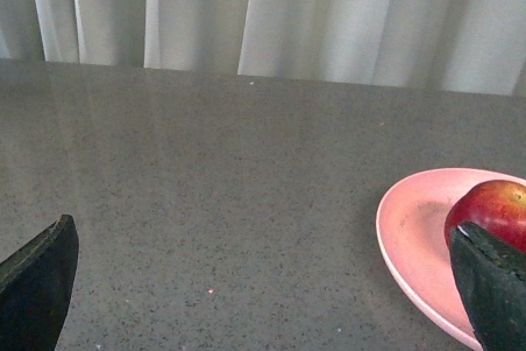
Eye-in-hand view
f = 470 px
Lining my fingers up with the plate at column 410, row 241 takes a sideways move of 17.0 centimetres right.
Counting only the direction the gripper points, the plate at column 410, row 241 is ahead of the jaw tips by 24.4 centimetres.
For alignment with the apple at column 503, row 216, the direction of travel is right.
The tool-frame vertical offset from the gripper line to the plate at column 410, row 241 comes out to 22.7 centimetres down.
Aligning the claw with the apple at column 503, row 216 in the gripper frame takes 21.9 centimetres right and 16.8 centimetres down.
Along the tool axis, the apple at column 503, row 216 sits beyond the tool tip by 20.8 centimetres.
